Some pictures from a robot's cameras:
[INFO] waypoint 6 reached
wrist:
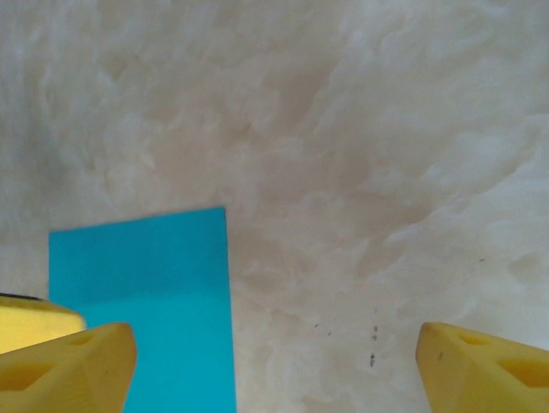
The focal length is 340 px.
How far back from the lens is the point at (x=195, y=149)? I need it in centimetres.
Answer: Looking through the camera, the point at (x=195, y=149) is about 24.2 cm away.
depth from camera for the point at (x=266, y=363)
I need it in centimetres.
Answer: The point at (x=266, y=363) has a depth from the camera of 20.2 cm.
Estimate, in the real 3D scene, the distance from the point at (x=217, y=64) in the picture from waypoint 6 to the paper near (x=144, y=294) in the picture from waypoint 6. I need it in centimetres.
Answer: The 3D distance between the point at (x=217, y=64) in the picture from waypoint 6 and the paper near (x=144, y=294) in the picture from waypoint 6 comes to 17.4 cm.
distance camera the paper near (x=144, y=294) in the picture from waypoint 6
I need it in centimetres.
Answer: The distance from the camera to the paper near (x=144, y=294) in the picture from waypoint 6 is 25.2 cm.
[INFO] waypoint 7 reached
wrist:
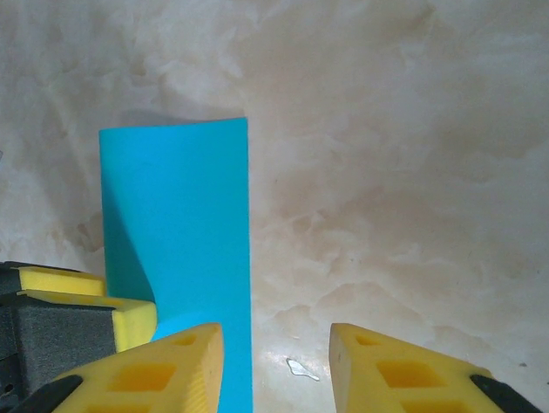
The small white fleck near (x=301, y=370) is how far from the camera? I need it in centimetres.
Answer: The small white fleck near (x=301, y=370) lies at roughly 15.8 cm from the camera.
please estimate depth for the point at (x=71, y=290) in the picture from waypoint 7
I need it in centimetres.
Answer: From the lens, the point at (x=71, y=290) in the picture from waypoint 7 is about 19.5 cm away.
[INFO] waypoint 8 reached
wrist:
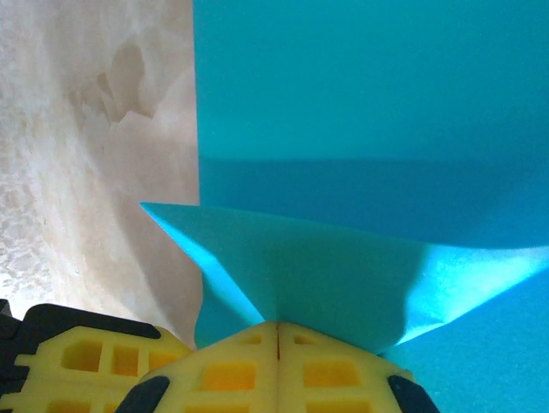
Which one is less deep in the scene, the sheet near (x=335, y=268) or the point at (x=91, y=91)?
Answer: Looking at the sheet near (x=335, y=268) and the point at (x=91, y=91), what sits nearer the lens is the sheet near (x=335, y=268).
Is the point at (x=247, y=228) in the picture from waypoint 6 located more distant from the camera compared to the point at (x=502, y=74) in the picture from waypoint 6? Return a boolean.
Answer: true
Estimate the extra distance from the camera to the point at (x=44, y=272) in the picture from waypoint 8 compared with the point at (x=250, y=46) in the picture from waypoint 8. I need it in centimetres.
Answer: From the viewpoint, the point at (x=44, y=272) in the picture from waypoint 8 is farther than the point at (x=250, y=46) in the picture from waypoint 8 by approximately 17.6 cm.
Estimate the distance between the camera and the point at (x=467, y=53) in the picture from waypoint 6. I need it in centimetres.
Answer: From the lens, the point at (x=467, y=53) in the picture from waypoint 6 is about 16.9 cm away.
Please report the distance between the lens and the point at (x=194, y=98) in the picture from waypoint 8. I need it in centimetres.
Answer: The camera's distance to the point at (x=194, y=98) in the picture from waypoint 8 comes out to 10.3 cm.
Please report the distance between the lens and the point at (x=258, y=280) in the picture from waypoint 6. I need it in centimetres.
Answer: The point at (x=258, y=280) in the picture from waypoint 6 appears at a camera distance of 21.0 cm.
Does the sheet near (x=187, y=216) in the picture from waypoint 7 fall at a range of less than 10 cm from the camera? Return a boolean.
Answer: false
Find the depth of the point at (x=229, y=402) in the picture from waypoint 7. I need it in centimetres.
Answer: Seen from the camera, the point at (x=229, y=402) in the picture from waypoint 7 lies at a depth of 17.8 cm.
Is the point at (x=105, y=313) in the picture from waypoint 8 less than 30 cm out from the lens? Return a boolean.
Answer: true
